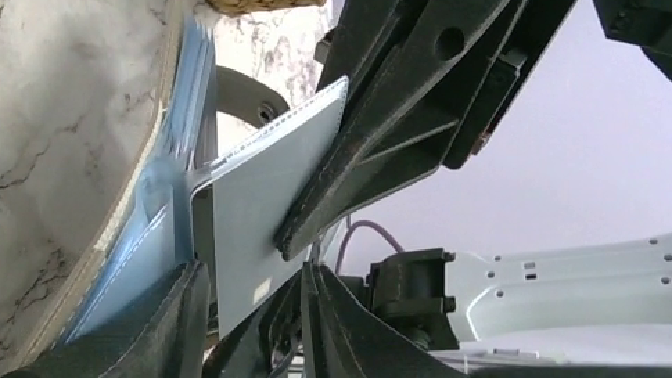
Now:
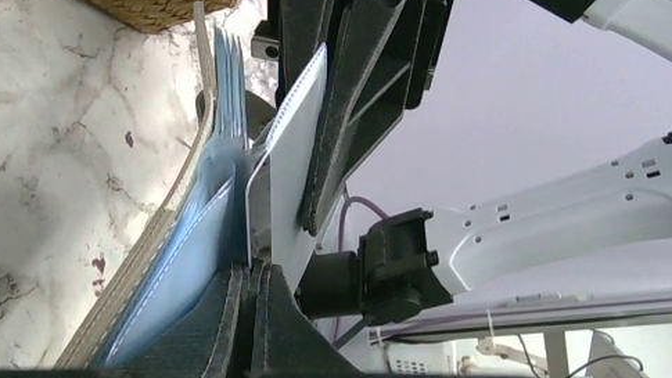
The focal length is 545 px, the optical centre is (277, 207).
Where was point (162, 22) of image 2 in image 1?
[245, 6]
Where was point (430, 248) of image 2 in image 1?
[448, 293]
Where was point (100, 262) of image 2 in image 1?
hidden
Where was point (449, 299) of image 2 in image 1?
[455, 346]
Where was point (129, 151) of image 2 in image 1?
hidden
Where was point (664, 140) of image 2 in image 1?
out of view
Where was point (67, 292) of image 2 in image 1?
hidden
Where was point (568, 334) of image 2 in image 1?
out of view
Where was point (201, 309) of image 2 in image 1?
on the gripper
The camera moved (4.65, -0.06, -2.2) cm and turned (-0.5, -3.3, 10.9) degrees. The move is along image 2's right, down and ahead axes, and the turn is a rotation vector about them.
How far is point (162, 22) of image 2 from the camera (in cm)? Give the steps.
Match in image 1: (245, 6)
Lens distortion: small
Without the rotation = (245, 6) rotated by (0.5, 3.3, -10.9) degrees = (238, 8)
Parallax in x = 238 - 162 = 76 px
Pixels from centre = 238 - 277 = -39 px
Depth = (focal length · move right - pixels from centre · move ahead) / parallax = (545 · 4.65 - (-39) · (-2.2)) / 76 = (2534.25 - 85.8) / 76 = 2448.45 / 76 = 32.2 cm
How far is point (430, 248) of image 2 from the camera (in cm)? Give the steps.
Match in image 1: (448, 293)
Lens distortion: small
Without the rotation = (448, 293) rotated by (0.5, 3.3, -10.9) degrees = (496, 252)
Parallax in x = 496 - 430 = 66 px
Pixels from centre = 496 - 277 = 219 px
Depth = (focal length · move right - pixels from centre · move ahead) / parallax = (545 · 4.65 - 219 · (-2.2)) / 66 = (2534.25 - (-481.8)) / 66 = 3016.05 / 66 = 45.7 cm
